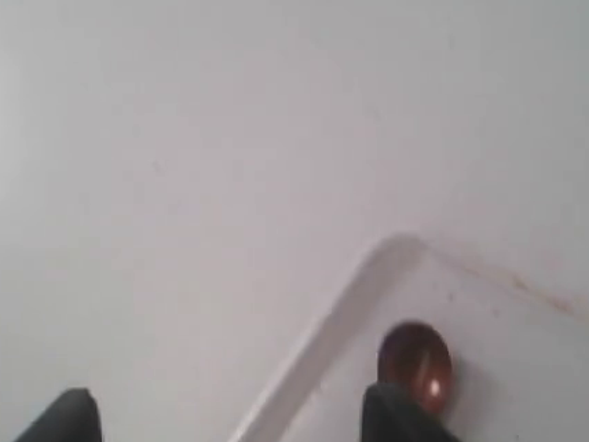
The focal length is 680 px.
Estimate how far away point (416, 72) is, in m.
0.490
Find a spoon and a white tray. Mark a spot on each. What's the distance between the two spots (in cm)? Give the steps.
Spoon: pixel (416, 362), depth ≈ 38.7 cm
White tray: pixel (556, 402), depth ≈ 37.9 cm
Gap across the image ≈ 7.8 cm
Depth gap = 38.7 - 37.9 = 0.8 cm
Total distance = √(gap across the image² + depth gap²) = √(7.8² + 0.8²) = 7.8 cm
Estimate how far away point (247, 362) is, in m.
0.436
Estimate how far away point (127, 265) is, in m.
0.490
